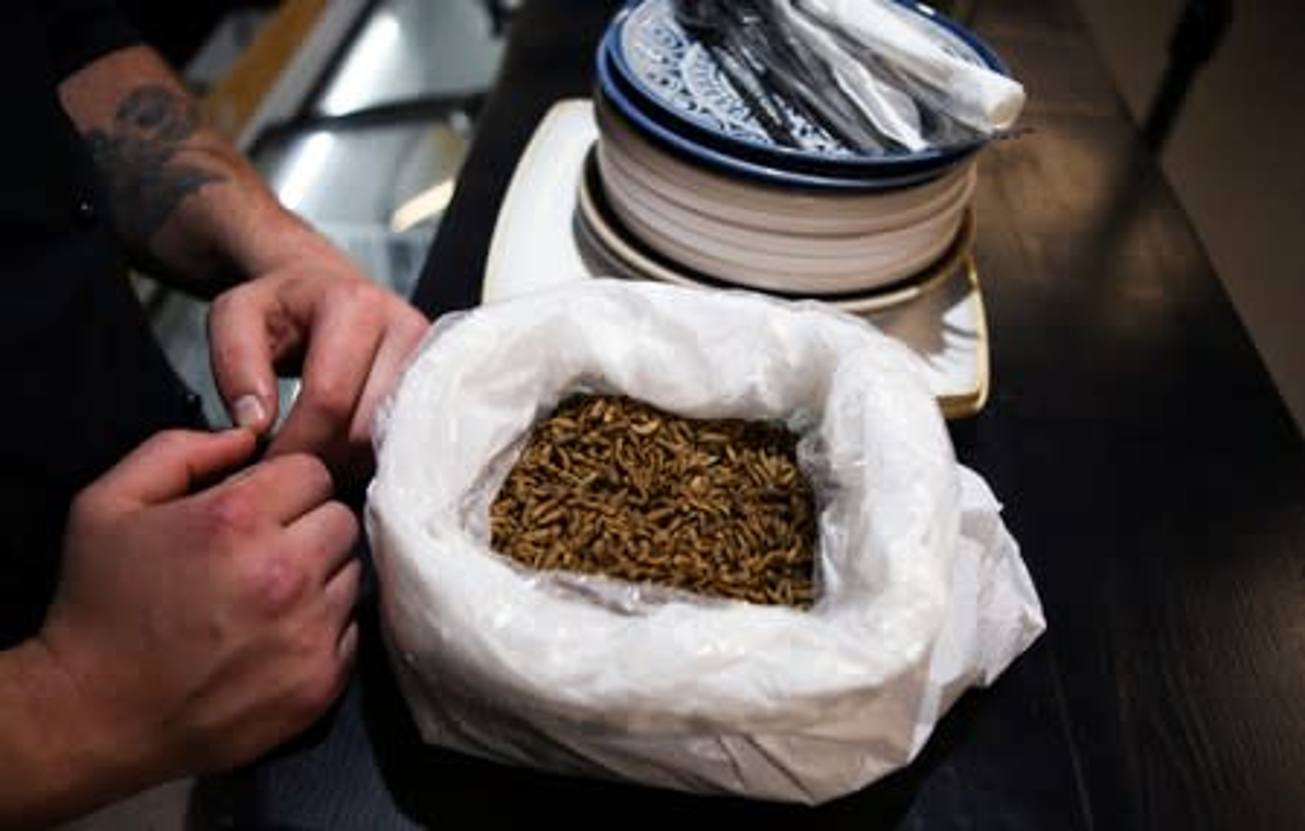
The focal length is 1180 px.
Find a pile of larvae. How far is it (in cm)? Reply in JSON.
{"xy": [661, 501], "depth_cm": 53.2}
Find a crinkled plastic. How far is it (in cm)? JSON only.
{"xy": [693, 652], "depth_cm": 42.4}
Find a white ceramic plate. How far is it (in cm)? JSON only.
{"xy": [559, 257], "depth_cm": 65.8}
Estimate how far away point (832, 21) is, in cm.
61.8
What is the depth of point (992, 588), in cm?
51.1
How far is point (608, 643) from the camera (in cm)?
42.7
